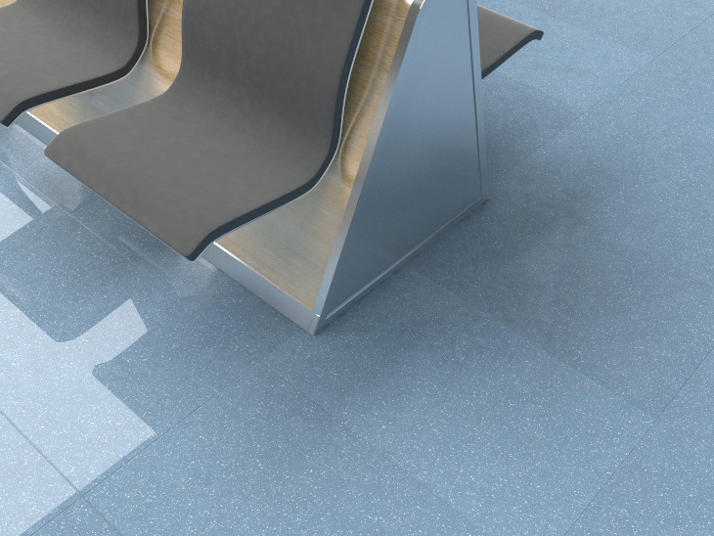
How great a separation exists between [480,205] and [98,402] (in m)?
1.18

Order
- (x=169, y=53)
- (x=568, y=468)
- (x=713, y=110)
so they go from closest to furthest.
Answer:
(x=568, y=468) < (x=169, y=53) < (x=713, y=110)

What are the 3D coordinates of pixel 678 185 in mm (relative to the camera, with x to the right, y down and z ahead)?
(936, -242, 2583)

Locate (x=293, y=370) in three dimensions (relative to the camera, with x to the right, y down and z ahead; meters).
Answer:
(-0.14, 0.23, 1.97)

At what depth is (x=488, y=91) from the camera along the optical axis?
2.90m

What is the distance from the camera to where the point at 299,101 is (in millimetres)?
1864

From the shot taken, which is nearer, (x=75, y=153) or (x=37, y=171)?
(x=75, y=153)

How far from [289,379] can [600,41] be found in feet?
6.39

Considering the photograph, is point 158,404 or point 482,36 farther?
point 482,36

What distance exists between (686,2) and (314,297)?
2.30 metres

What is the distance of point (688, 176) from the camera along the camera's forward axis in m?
2.62

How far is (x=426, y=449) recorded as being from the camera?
6.05 feet

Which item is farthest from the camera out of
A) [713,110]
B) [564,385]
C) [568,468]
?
[713,110]

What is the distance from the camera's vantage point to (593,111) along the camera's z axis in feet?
9.34

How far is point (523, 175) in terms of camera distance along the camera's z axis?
8.44 feet

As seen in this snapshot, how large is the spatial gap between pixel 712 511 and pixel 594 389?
0.34 metres

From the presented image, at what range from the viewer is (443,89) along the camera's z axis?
77.2 inches

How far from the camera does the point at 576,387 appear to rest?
78.6 inches

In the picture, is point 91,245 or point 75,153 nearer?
point 75,153

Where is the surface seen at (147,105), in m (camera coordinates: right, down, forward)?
(-0.50, -0.39, 2.04)

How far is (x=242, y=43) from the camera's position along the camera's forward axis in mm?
1907

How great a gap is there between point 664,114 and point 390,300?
1.29m

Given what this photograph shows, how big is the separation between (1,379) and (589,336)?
1366 mm
